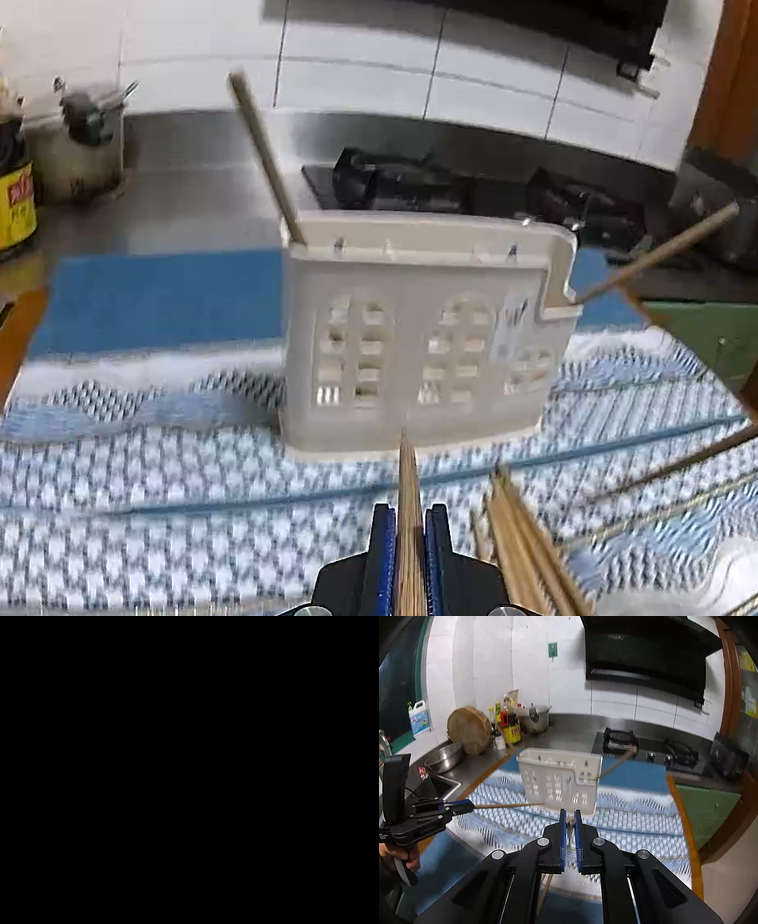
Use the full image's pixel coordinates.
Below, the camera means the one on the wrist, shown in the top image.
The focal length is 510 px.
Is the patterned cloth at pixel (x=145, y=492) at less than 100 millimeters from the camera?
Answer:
No.
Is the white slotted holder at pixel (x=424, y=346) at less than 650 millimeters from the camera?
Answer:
Yes.
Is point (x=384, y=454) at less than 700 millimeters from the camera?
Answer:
Yes.
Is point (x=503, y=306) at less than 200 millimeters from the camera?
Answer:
No.
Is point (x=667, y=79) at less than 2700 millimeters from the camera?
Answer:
Yes.
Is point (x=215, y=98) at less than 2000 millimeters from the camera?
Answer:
Yes.
